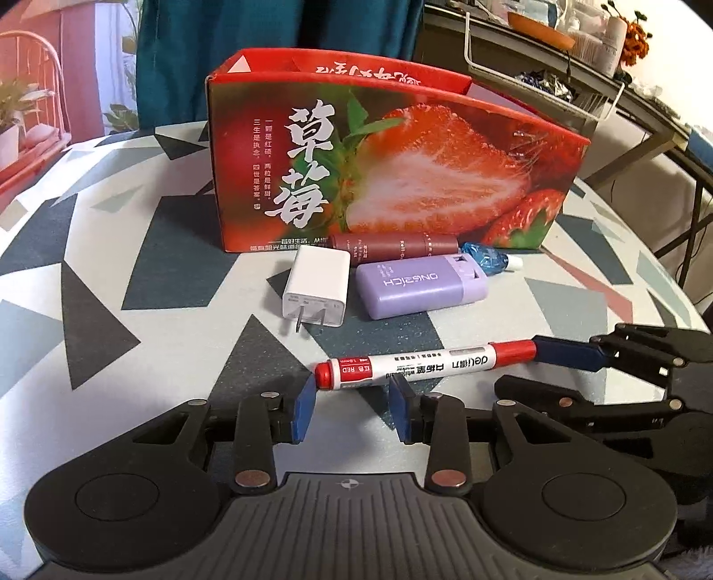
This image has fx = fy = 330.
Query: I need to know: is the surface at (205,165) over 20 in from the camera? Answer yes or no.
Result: no
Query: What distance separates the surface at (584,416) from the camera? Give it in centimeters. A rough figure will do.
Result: roughly 12 cm
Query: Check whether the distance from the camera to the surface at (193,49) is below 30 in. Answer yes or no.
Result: yes
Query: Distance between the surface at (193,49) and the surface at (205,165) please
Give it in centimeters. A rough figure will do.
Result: roughly 23 cm
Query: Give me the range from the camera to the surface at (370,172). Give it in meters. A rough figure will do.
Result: roughly 0.21 m
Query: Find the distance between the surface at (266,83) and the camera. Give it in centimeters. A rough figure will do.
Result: roughly 15 cm
